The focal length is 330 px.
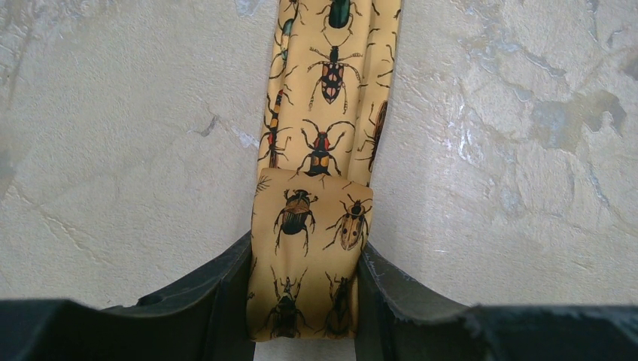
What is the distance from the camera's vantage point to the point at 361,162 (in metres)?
0.154

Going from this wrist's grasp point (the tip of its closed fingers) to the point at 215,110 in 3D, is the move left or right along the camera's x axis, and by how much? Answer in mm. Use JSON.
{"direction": "left", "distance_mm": 46}

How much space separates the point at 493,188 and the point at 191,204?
146 mm

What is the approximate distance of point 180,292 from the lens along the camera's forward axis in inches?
2.98

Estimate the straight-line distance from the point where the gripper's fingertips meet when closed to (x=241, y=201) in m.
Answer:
0.036

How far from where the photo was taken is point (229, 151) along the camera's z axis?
0.522ft

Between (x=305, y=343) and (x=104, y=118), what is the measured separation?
0.147m

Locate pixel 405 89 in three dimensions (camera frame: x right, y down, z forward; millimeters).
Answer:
(41, -46, 162)

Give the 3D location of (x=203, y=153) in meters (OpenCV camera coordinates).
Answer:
(-0.059, -0.014, 0.159)

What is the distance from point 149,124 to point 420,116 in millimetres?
135

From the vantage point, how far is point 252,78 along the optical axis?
6.41 inches

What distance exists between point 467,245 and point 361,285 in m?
0.092

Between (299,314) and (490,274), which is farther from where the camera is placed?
(490,274)

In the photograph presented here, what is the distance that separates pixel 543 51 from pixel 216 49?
0.167m

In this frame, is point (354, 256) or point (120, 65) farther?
point (120, 65)

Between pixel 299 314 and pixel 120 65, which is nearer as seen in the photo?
pixel 299 314

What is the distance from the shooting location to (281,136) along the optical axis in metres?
0.151

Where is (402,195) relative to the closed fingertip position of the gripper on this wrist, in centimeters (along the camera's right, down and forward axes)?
(4.6, -1.8, 0.8)

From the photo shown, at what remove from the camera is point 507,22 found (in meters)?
0.166

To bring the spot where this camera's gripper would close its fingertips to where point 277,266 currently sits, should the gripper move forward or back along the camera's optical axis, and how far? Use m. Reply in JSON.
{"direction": "back", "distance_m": 0.034}

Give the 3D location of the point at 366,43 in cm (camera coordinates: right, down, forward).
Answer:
(2.1, -6.6, 15.5)

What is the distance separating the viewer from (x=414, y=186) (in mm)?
157

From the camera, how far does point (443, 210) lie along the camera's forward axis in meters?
0.156

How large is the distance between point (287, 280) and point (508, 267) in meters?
0.108

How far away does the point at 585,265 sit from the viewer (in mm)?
152
